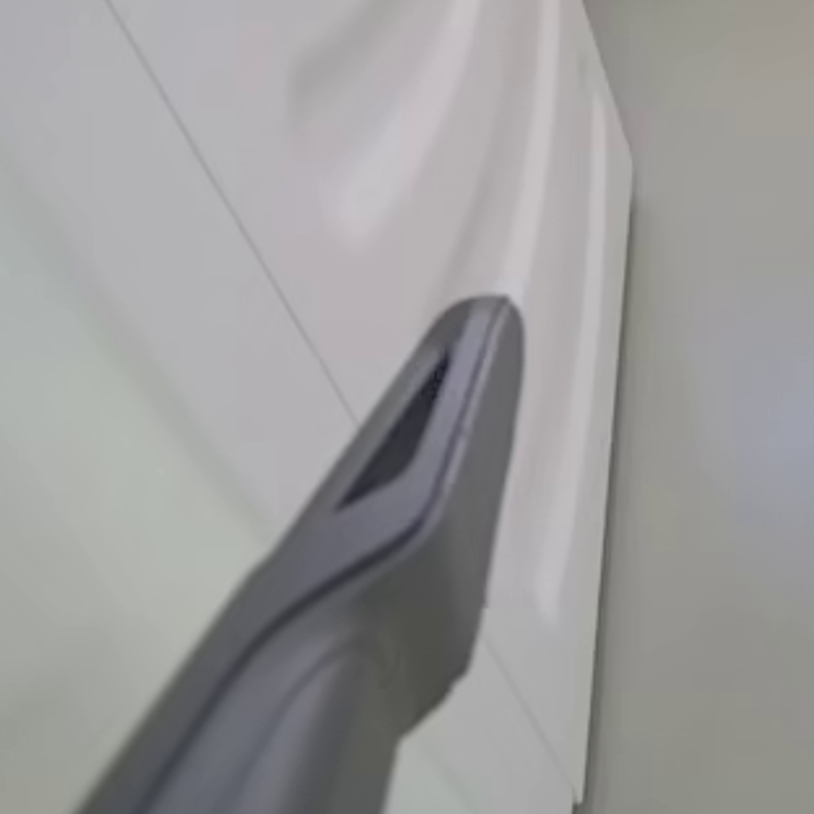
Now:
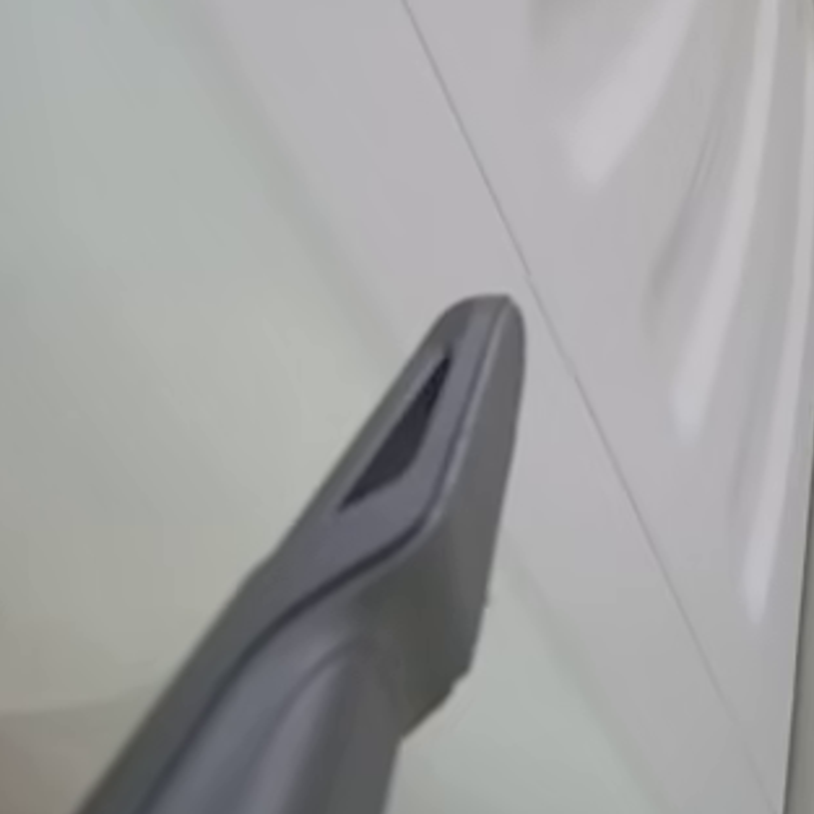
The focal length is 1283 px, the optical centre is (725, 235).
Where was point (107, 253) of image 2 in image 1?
out of view
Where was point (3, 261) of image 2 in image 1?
out of view
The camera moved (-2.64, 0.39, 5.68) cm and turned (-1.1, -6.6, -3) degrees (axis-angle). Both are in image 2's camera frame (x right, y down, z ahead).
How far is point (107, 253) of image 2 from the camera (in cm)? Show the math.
In image 1: out of view, so can't triangulate
Estimated depth: about 21.2 cm
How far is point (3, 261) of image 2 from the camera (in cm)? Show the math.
In image 1: out of view, so can't triangulate
Estimated depth: about 21.6 cm
